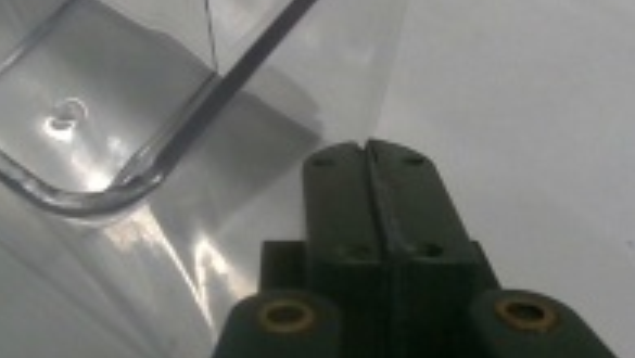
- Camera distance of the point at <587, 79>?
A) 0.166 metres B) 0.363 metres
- A
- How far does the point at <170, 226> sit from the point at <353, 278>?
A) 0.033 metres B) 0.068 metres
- B
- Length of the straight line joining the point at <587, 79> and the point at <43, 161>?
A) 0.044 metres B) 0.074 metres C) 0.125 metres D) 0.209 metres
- C
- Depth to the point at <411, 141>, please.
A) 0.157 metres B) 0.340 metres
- A
